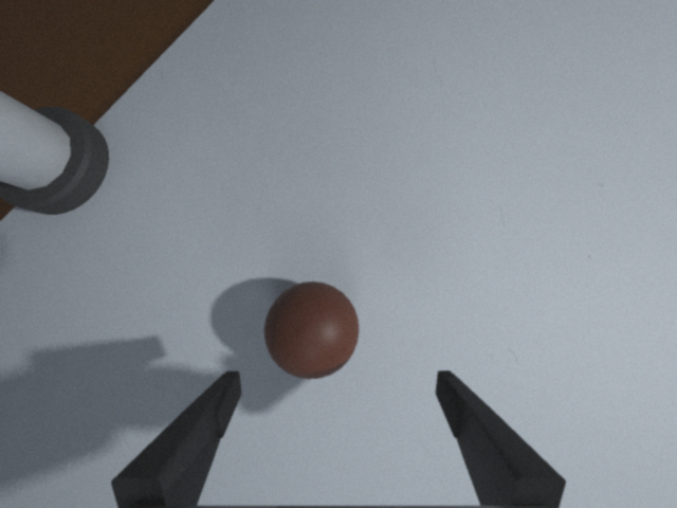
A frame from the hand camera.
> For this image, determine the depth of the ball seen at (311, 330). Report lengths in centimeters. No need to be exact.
16 centimeters
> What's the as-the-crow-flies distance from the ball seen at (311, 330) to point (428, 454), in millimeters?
126 millimeters
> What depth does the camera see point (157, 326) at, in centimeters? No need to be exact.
23 centimeters
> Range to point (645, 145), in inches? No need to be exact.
9 inches
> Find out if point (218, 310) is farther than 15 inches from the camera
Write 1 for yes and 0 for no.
0
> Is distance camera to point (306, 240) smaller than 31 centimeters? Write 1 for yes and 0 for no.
1
